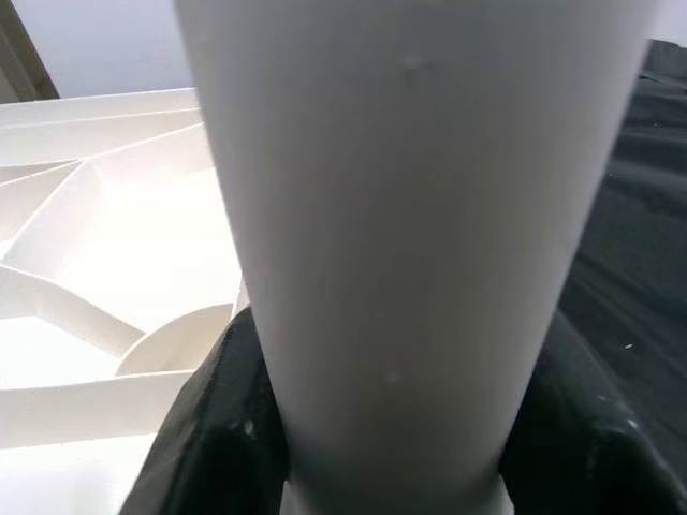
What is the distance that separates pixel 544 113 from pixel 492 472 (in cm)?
5.0

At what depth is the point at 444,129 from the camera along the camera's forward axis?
0.149ft

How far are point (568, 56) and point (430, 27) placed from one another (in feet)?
0.047

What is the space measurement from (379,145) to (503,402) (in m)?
0.036

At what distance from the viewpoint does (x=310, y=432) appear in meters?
0.060

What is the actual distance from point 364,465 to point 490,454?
0.69 inches

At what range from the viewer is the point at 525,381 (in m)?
0.057

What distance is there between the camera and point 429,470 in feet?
0.195

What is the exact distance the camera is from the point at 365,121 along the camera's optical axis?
4.5 cm

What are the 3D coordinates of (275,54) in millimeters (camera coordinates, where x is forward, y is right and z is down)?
(43, -7, -20)

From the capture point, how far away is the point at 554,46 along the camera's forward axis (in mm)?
42

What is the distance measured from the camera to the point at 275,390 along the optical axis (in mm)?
58

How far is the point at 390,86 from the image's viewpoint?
0.043 metres

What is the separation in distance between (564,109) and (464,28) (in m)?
0.014

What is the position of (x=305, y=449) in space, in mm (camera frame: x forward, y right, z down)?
(62, -5, 28)

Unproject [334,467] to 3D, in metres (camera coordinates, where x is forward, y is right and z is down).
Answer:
(0.061, -0.001, 0.030)

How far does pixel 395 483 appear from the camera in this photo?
0.061m
